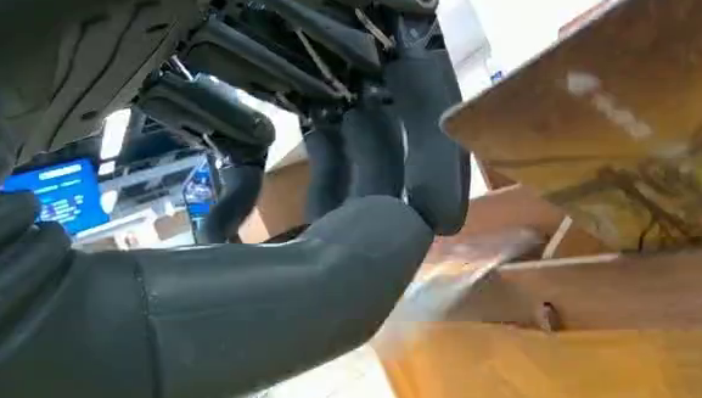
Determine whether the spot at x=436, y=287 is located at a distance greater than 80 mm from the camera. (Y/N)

Y

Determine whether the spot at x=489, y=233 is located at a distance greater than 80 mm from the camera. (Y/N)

Y

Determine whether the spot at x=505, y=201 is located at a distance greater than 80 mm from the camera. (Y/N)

Y

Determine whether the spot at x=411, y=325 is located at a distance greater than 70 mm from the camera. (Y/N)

Y

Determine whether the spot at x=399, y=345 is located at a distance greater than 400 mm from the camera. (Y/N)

N

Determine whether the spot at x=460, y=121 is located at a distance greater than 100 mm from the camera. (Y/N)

N

